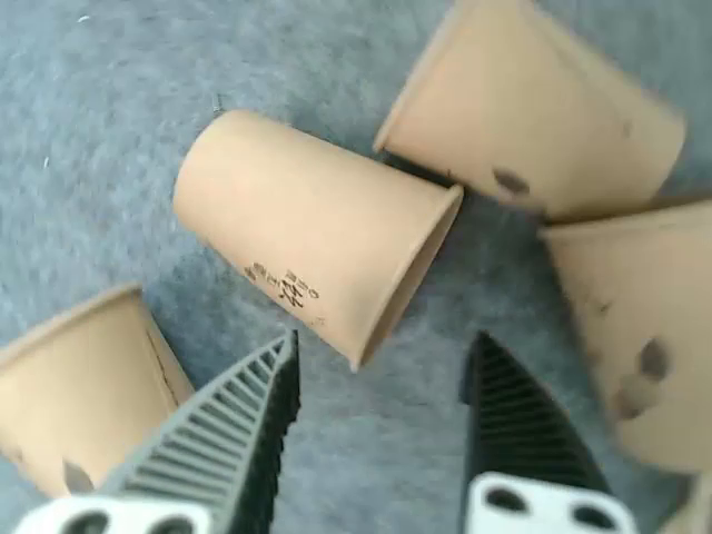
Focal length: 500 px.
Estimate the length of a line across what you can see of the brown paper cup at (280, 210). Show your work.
Real size ≈ 9.6 cm
Edges: (186, 160), (418, 284)
Apparent size = √((418 − 186)² + (284 − 160)²) = 263 px
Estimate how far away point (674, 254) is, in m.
0.144
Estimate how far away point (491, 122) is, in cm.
15.5
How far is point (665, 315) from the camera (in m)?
0.149
